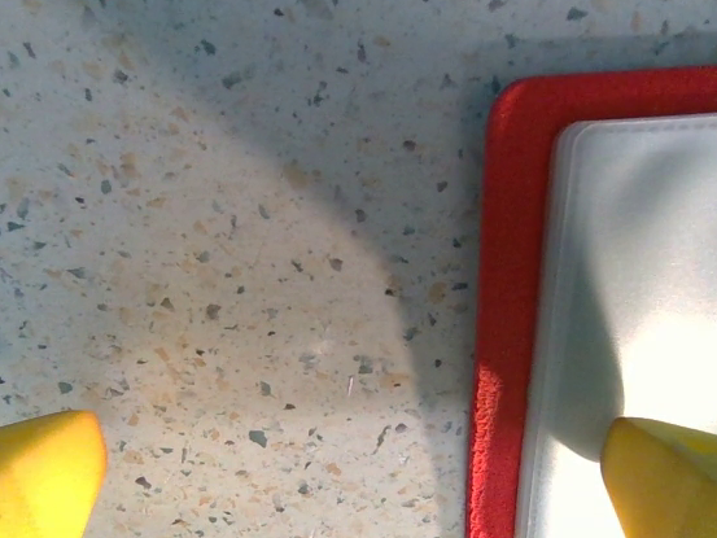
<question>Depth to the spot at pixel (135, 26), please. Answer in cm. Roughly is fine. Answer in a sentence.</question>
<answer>I'd say 7 cm.</answer>
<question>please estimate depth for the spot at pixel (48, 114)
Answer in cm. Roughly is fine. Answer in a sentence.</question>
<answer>Its depth is about 8 cm.</answer>
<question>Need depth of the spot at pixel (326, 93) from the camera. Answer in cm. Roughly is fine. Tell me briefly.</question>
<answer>Looks like 8 cm.</answer>
